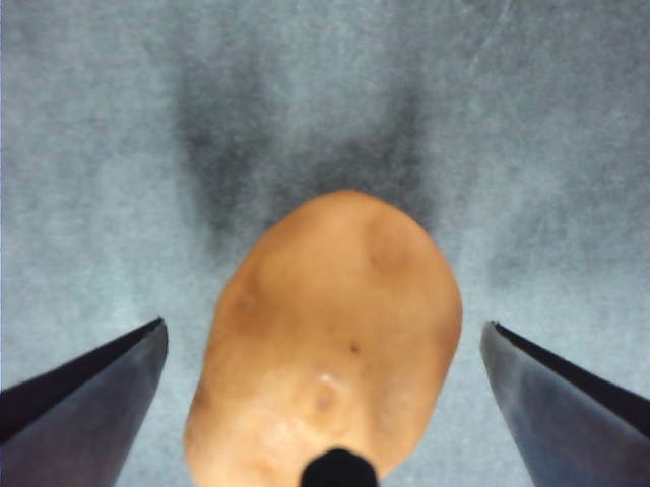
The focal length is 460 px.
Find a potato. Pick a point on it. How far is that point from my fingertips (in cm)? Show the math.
Where the fingertips would meet: pixel (332, 330), depth: about 13.4 cm
Potato: pixel (330, 336), depth: about 10.4 cm
Ahead = object depth - fingertip depth = 10.4 - 13.4 = -3.0 cm
Right of the fingertips: about 0.0 cm
Down from the fingertips: about -0.4 cm
Distance = sqrt(ahead^2 + right^2 + down^2) = sqrt((-3.0)^2 + 0.0^2 + (-0.4)^2) = 3.0 cm
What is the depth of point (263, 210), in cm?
15.1
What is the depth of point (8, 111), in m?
0.148
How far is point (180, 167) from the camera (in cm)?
14.9
